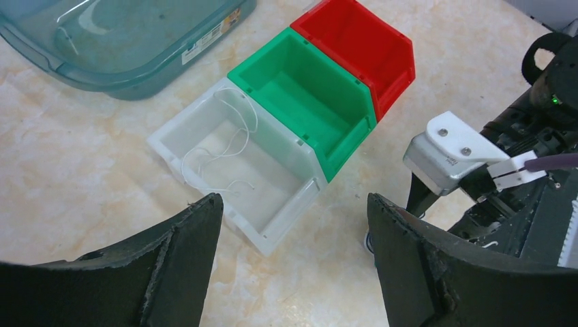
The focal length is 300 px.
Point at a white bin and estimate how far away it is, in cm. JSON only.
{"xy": [275, 163], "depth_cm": 40.8}
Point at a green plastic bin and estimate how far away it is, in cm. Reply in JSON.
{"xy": [302, 86], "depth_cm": 45.9}
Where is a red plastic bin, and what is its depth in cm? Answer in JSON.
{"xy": [364, 44], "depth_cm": 47.4}
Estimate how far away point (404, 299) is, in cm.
9.7
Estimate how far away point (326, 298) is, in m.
0.358
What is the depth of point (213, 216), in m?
0.131
